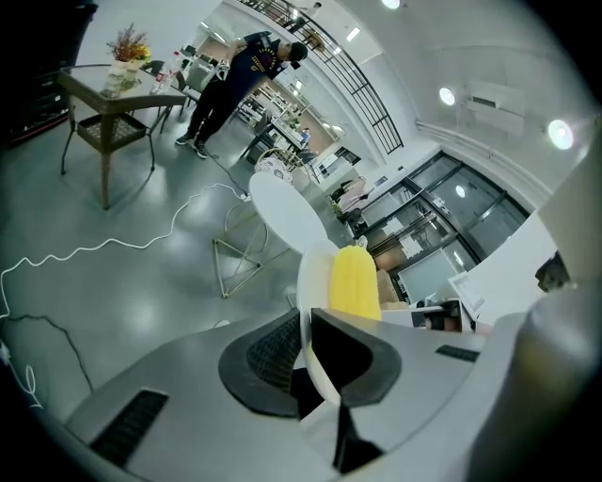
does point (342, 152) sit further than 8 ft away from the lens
Yes
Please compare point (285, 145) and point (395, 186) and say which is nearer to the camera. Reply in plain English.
Point (285, 145), I think.
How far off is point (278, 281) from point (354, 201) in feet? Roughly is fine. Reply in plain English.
About 14 ft apart.
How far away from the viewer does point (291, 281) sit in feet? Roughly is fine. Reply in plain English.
Approximately 4 ft.
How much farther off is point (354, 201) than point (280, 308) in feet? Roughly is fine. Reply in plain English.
Something like 11 ft.
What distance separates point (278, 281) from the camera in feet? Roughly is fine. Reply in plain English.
That's 4 ft.
